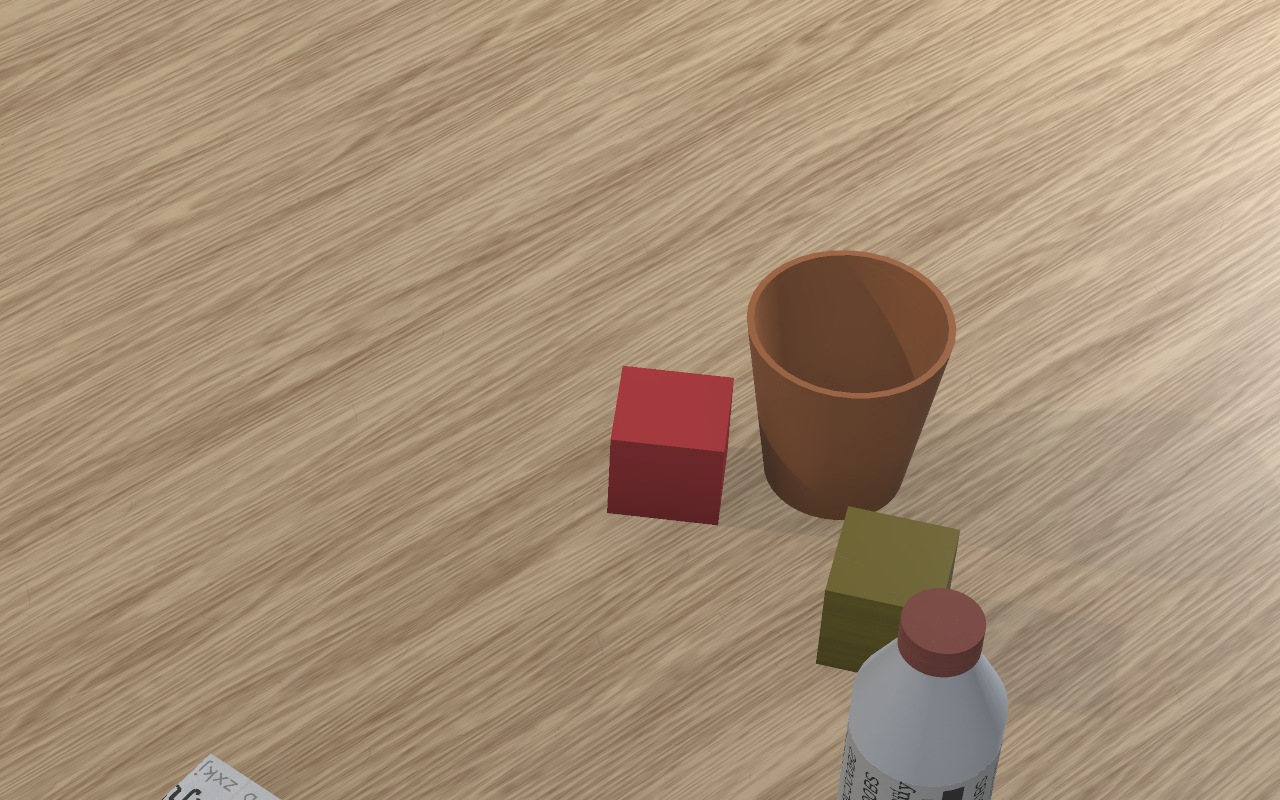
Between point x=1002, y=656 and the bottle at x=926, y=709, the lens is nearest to the bottle at x=926, y=709.
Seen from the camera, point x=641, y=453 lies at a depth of 1.30 metres.
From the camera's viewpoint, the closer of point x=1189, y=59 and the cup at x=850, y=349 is the cup at x=850, y=349.
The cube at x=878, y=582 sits 1.25 metres from the camera.
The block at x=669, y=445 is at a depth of 1.29 metres.
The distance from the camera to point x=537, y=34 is 1.54 metres.
